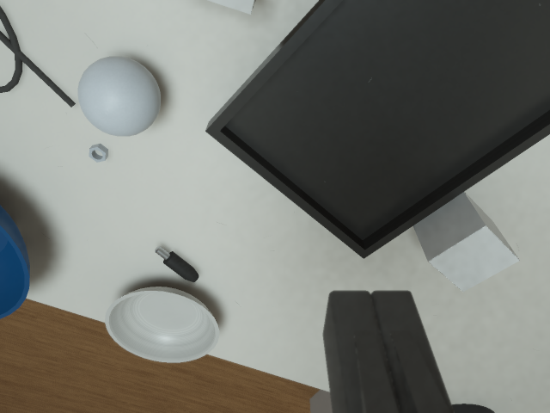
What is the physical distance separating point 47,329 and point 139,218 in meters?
1.505

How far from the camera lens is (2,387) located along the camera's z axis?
1742mm

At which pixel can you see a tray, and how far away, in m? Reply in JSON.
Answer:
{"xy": [392, 107], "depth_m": 0.223}

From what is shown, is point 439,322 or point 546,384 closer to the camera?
point 439,322

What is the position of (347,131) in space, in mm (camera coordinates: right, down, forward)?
(42, -44, 232)

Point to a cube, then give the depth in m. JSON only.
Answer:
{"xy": [464, 243], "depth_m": 0.233}

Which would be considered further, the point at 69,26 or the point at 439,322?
the point at 439,322

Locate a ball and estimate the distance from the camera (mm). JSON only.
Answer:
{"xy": [119, 96], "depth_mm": 187}

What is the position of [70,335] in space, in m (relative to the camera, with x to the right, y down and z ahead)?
(-0.781, 0.493, 1.517)

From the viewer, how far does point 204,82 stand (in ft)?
0.721

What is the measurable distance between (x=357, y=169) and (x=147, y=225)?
0.149m

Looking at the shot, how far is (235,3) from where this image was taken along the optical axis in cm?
16.3

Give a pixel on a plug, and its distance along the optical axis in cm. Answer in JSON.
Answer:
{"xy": [178, 264], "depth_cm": 28.9}

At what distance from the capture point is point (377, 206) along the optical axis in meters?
0.263

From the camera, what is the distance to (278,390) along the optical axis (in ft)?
5.608

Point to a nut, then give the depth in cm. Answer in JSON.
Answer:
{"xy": [95, 155], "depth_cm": 24.6}

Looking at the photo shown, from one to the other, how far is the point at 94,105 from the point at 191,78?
5.5 centimetres

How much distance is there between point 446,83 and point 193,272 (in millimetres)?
208

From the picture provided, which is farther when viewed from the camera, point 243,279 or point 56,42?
point 243,279

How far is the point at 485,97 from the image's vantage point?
21.9 cm

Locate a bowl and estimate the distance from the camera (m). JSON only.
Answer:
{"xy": [162, 324], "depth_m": 0.338}

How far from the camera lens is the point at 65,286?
0.318m

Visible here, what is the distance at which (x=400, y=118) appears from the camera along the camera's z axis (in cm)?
22.7
